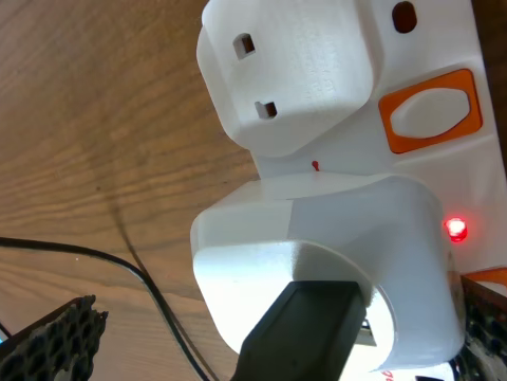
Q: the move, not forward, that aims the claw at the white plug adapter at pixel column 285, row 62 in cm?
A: Move 0.9 cm right and 6.4 cm up.
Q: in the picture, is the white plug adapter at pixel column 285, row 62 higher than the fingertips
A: Yes.
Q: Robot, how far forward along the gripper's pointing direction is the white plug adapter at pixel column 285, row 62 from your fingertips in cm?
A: About 2.4 cm.
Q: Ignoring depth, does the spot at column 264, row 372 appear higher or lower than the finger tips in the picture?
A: In the picture, the spot at column 264, row 372 appears lower than the finger tips.
